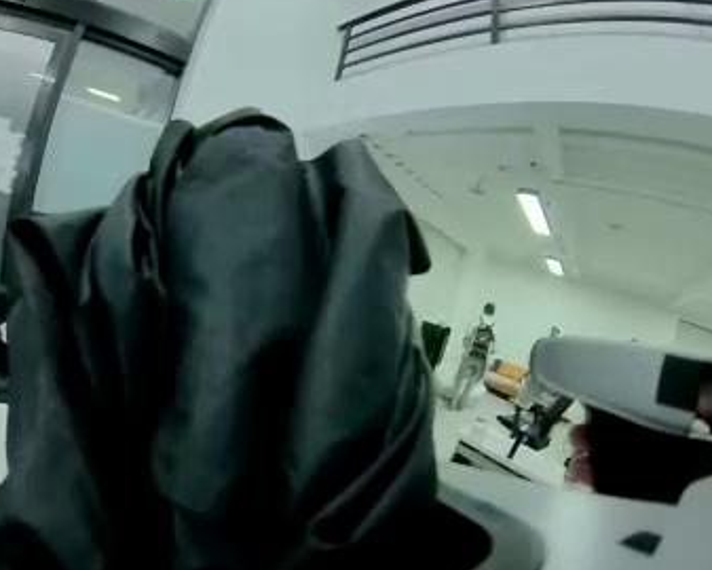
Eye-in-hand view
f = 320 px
**how about the spot at pixel column 478, row 457, is it farther than 0.79 m from the camera**
yes

**How far off is the spot at pixel column 1, row 153 from whoever took this picture?**
approximately 1.24 m

**Tell me the distance from the viewpoint to the spot at pixel column 470, row 148.**
approximately 3.05 m

**Say the depth of the spot at pixel column 220, row 66.**
approximately 2.17 m

**Which is closer to the camera if you compare the spot at pixel column 539, row 324 and the spot at pixel column 151, row 93?**
the spot at pixel column 151, row 93

**Depth to the spot at pixel column 3, row 294, please.**
approximately 0.77 m

